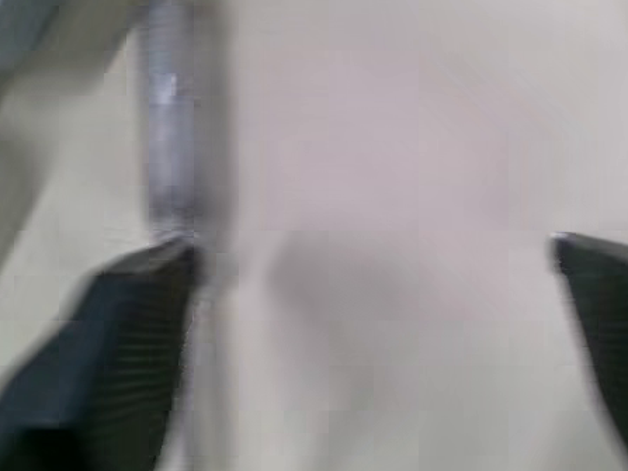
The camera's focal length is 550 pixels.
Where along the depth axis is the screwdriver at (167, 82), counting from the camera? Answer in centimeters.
12.5cm.

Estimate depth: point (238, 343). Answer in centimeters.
12.2cm.

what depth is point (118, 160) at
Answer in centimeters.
12.6cm.

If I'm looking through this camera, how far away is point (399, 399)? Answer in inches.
4.6in.

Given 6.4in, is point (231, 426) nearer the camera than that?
Yes.

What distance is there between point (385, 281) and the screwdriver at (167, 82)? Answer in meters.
0.067m.

